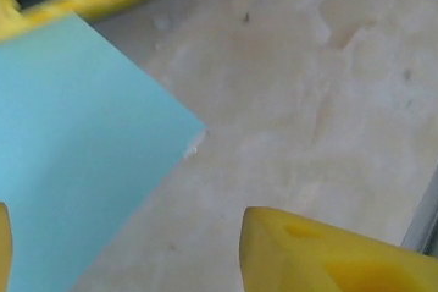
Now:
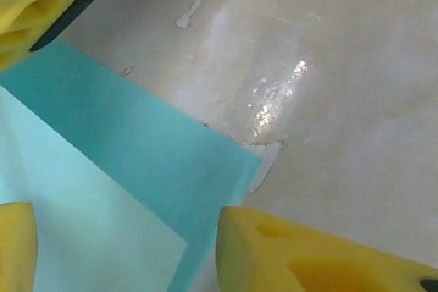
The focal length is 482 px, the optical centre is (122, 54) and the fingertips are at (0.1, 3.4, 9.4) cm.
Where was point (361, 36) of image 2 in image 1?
[259, 81]
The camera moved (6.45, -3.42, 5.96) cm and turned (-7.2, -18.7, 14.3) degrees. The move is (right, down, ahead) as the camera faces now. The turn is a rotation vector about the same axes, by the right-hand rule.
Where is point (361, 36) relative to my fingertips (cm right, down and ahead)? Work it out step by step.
In image 1: (259, 81)
Lens distortion: small
With the camera's turn undone = (259, 81) rotated by (7.2, 18.7, -14.3) degrees = (449, -43)
Parallax in x = 449 − 361 = 88 px
Pixels from centre = 449 − 122 = 327 px
Depth = (focal length × move right − pixels from centre × move ahead) ÷ parallax = (482 × 6.45 − 327 × 5.96) ÷ 88 = (3108.9 − 1948.92) ÷ 88 = 1159.98 ÷ 88 = 13.2 cm
Right of the camera = (x − centre x) × depth ÷ focal length = (361 − 122) × 13.2 ÷ 482 = 6.5 cm
Down from the camera = (y − centre y) × depth ÷ focal length = (36 − 54) × 13.2 ÷ 482 = -0.5 cm
Offset = (right, down, depth) − fingertips = (6.5, -0.5, 13.2) − (0.1, 3.4, 9.4) = (6.4, -3.9, 3.8) cm
Between the fingers? no
